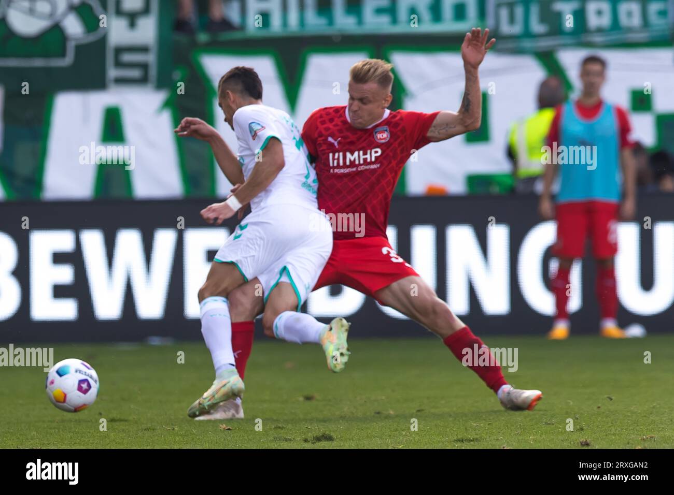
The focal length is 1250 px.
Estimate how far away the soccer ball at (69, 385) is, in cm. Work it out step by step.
Edge pixels: (72, 358), (72, 412)
Real size ~ 27.4 cm
Size in the image = 412 - 358 = 54 px
Distance from the camera = focal length * real size / size in the image = 1250 * 27.4 / 54 = 634.3 cm
